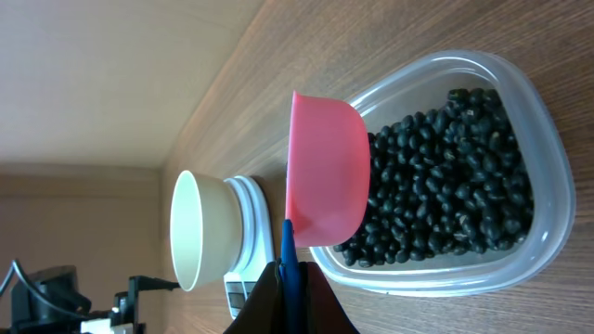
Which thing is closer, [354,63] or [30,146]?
[354,63]

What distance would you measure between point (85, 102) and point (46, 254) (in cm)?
56.2

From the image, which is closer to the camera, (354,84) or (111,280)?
(354,84)

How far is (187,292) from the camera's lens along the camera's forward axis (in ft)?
2.524

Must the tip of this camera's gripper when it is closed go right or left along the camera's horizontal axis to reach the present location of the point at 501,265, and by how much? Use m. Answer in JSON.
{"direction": "right", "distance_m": 0.086}

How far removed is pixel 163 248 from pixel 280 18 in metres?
0.891

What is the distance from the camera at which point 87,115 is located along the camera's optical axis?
72.7 cm

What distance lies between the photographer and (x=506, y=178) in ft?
0.521

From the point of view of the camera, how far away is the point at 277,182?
1.353 ft

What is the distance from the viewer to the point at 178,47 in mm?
550

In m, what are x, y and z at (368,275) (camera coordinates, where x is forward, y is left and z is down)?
(0.183, -0.045, 0.066)

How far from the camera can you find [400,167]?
7.87 inches

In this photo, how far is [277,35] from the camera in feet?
1.415

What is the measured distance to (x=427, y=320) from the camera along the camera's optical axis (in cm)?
22.6

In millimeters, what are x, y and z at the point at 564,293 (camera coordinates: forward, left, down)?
(161, -146, 69)

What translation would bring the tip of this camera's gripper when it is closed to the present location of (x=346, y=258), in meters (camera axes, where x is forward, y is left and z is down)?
(0.116, -0.037, 0.030)

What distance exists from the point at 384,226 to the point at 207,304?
55.9 centimetres

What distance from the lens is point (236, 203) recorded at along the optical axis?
0.412 metres

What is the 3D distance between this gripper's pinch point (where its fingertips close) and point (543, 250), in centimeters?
9.6

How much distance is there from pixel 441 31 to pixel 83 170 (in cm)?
116.4

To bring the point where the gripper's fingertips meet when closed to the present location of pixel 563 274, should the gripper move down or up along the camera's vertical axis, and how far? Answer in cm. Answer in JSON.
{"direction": "down", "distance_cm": 2.4}

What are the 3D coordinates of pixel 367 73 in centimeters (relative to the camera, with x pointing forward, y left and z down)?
(28.6, -7.0, -8.8)

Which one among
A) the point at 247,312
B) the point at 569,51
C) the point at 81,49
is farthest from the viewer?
the point at 81,49

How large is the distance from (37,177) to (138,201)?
304 millimetres

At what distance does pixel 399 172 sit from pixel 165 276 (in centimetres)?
99.7

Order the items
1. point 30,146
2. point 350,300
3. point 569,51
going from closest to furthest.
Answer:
1. point 569,51
2. point 350,300
3. point 30,146

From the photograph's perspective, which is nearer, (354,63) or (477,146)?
(477,146)
